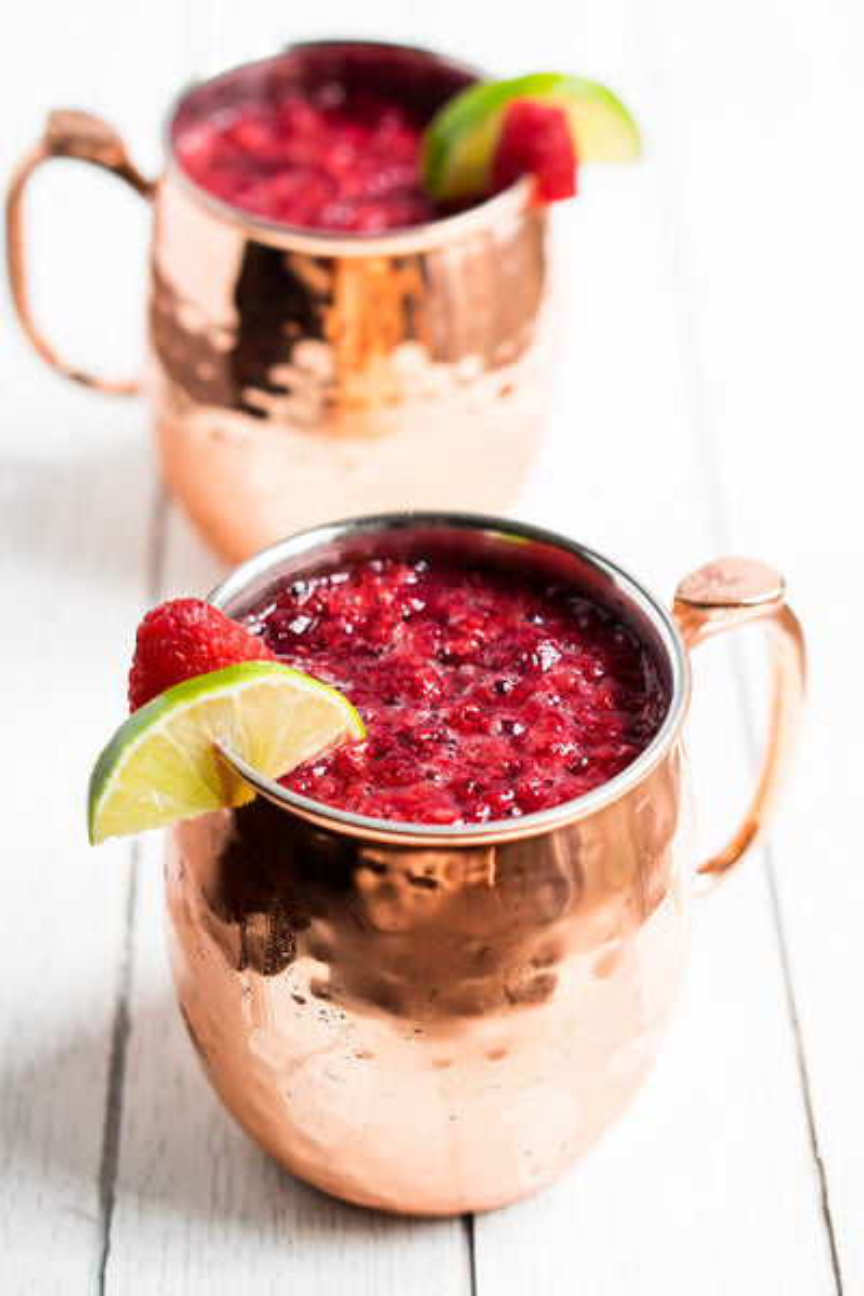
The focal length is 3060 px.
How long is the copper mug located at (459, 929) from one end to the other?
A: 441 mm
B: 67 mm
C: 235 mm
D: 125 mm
D
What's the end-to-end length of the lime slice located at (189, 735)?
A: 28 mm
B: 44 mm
B
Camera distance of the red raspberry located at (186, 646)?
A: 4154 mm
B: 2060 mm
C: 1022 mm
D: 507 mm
D
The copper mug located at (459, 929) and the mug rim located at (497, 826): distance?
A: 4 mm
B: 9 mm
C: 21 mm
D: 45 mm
C
